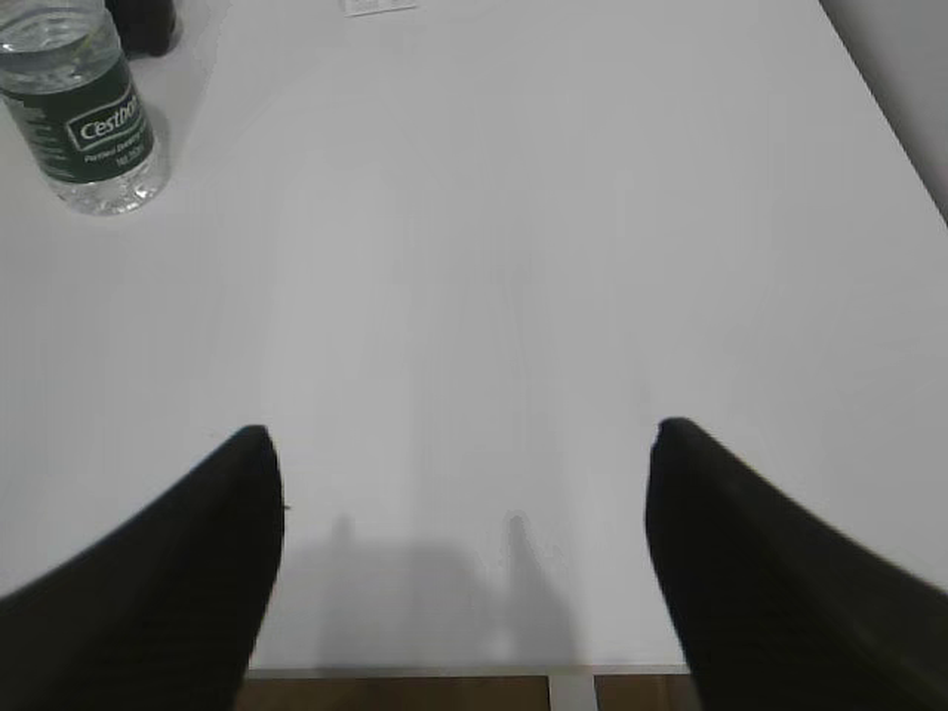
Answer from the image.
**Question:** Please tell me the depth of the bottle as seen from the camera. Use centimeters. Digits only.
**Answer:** 31.7

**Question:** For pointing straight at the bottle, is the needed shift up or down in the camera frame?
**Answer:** up

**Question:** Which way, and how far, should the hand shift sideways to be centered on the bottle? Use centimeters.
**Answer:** left: 16.9

